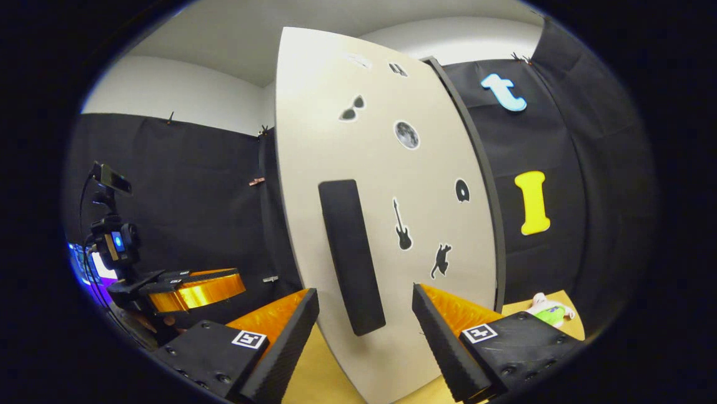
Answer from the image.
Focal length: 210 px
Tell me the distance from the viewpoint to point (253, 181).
47.5 inches
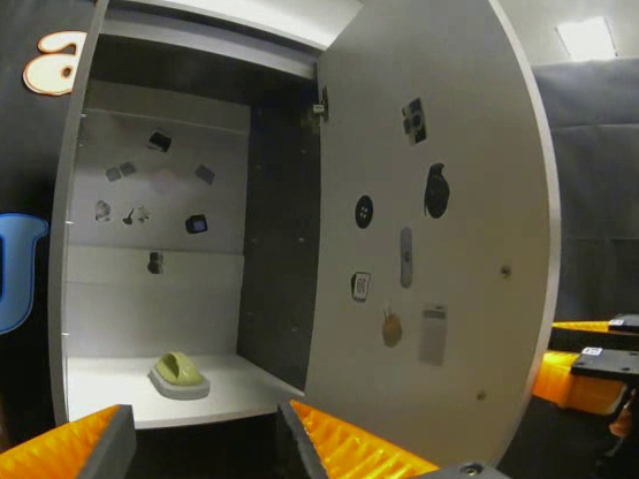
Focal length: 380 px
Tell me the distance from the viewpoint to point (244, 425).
20.3 inches
